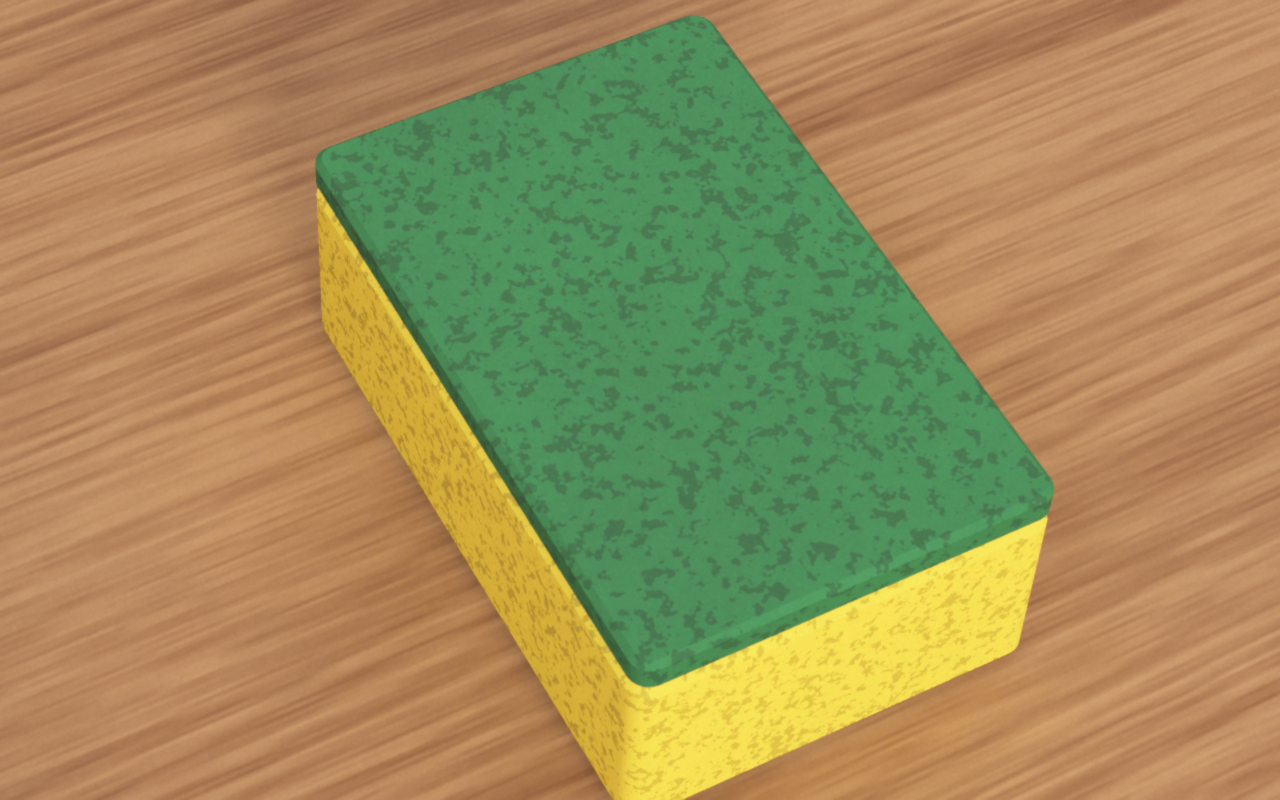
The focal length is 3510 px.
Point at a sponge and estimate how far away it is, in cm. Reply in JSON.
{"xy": [676, 408], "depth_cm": 48.7}
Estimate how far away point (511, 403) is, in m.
0.487
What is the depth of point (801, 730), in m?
0.496
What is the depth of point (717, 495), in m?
0.479
